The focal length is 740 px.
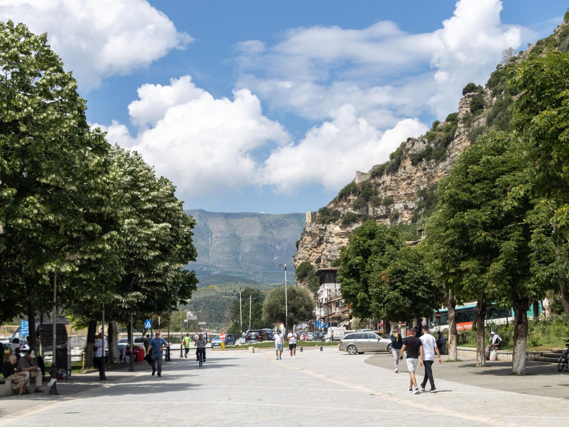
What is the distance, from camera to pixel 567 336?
4164 cm

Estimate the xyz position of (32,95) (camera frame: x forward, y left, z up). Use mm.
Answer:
(23959, 8318, 3900)

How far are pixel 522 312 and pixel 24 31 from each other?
20.0 meters

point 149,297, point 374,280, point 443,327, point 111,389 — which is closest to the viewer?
point 111,389

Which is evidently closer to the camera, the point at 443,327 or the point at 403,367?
the point at 403,367

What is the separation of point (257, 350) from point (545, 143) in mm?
50537

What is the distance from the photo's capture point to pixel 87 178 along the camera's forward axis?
85.0ft

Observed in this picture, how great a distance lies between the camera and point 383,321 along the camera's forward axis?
215 feet

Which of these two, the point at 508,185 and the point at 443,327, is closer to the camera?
the point at 508,185

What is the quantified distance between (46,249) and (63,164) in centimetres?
290

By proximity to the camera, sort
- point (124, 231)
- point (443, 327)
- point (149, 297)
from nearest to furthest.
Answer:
point (124, 231)
point (149, 297)
point (443, 327)

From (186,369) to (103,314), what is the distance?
5.10 metres

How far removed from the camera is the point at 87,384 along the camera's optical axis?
26700mm

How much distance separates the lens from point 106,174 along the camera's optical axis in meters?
27.4

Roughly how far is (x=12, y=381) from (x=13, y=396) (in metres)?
0.50

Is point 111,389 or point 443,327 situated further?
point 443,327

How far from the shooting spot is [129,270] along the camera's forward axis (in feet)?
129

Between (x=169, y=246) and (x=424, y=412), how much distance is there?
94.4 feet

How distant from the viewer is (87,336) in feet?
126

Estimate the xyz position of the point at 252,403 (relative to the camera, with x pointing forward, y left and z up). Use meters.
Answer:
(17.18, 0.75, -4.44)

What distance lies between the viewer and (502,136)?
27591mm

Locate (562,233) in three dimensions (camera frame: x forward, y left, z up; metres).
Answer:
(18.24, -6.74, -0.49)

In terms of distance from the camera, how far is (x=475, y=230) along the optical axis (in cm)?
2563
